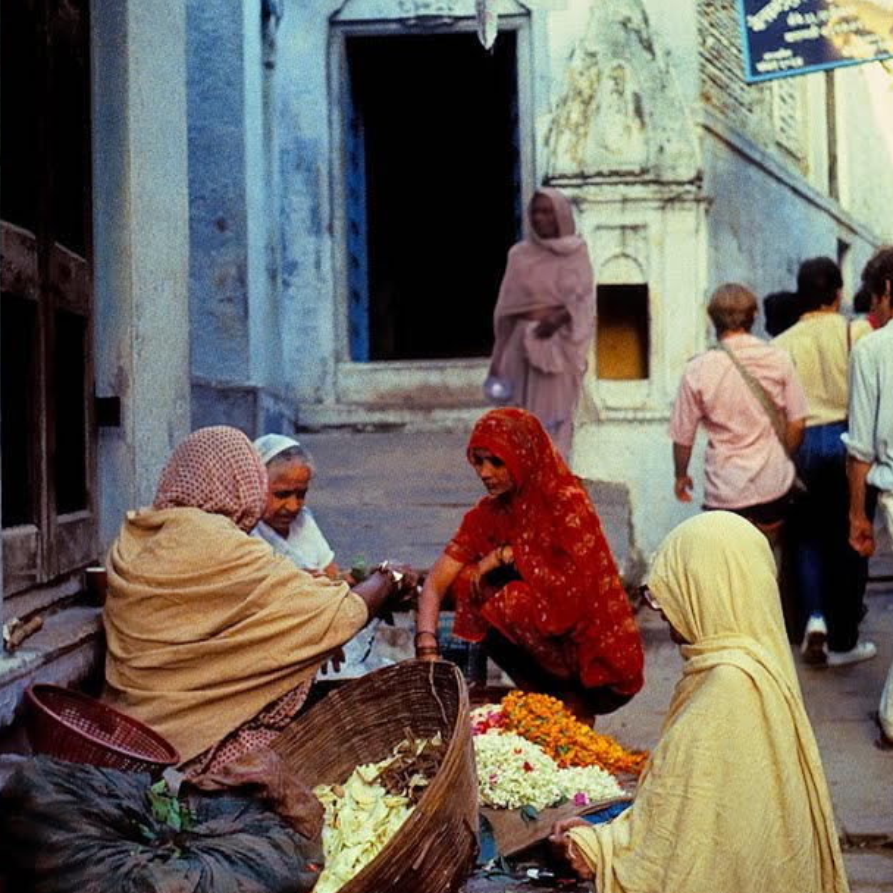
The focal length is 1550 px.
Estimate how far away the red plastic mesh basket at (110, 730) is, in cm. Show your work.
Endpoints: (25, 714), (175, 752)
True size ≈ 39.0 cm
Size in the image = √((175 - 25)² + (752 - 714)²) = 155 px
Depth = focal length × true size / size in the image = 1550 × 39.0 / 155 = 390.0 cm
